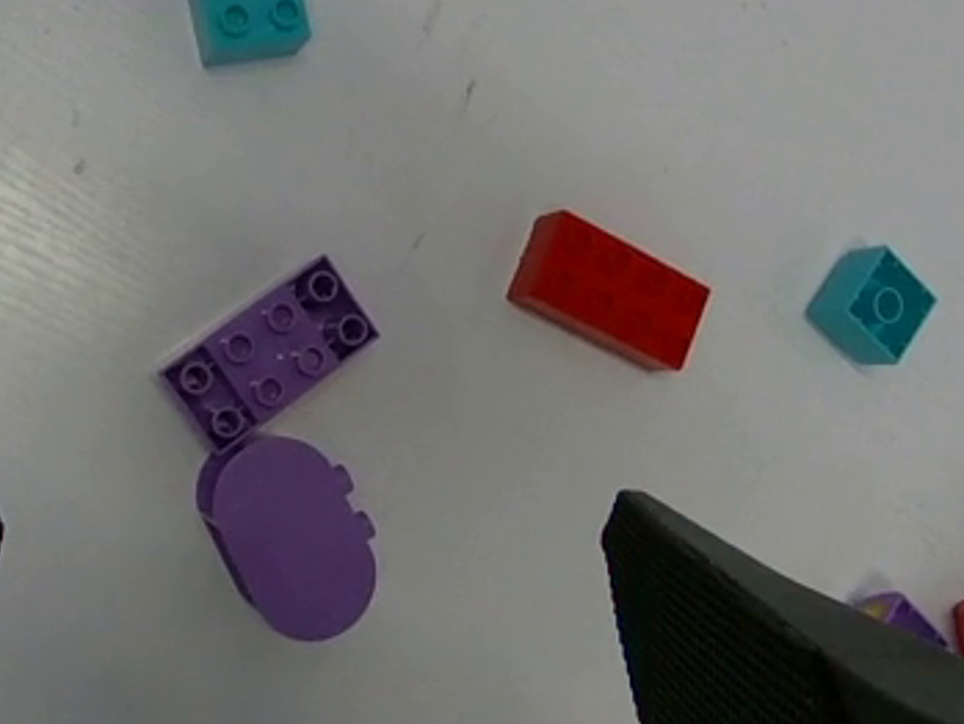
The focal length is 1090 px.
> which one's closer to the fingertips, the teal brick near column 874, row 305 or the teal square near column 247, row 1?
The teal square.
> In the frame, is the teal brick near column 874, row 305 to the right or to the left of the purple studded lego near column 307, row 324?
Right.
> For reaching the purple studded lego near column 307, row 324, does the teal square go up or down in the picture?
Down.
